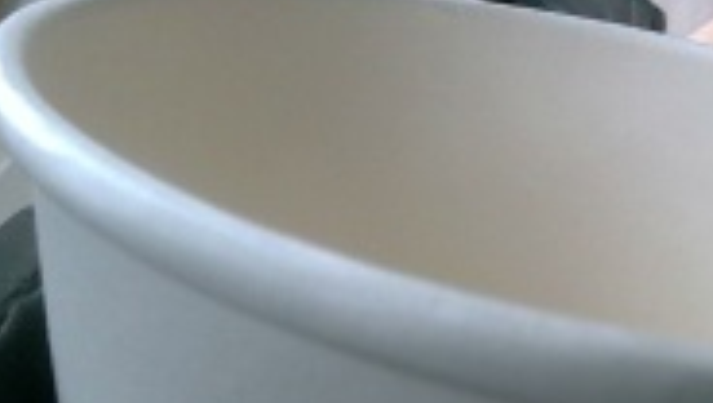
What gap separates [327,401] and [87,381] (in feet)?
0.065

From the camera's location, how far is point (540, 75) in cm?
10.0

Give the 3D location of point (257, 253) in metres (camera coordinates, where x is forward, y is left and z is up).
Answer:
(0.042, 0.005, -0.003)

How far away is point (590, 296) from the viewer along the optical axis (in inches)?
3.96

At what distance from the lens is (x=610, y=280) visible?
10.0cm

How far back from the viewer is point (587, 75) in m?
0.099

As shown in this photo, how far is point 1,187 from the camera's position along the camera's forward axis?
24.6cm

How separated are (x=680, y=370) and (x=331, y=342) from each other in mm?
16

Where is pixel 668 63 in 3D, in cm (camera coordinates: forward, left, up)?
(9.6, -3.7, 1.6)

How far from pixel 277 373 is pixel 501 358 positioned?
12 millimetres

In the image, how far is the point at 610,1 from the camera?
2.028 m

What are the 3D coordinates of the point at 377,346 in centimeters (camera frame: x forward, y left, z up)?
(4.0, -0.1, -0.7)

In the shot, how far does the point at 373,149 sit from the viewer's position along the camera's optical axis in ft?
0.325

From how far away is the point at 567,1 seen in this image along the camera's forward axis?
1848 millimetres

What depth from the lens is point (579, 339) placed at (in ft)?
0.125
